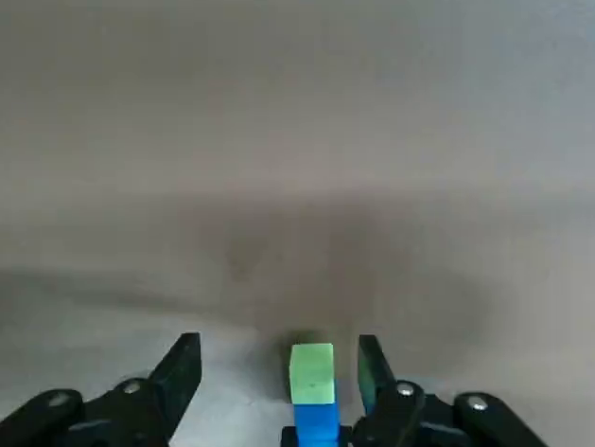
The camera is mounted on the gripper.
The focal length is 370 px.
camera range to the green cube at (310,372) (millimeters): 153
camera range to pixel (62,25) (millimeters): 153
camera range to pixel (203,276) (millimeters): 172
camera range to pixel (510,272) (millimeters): 162
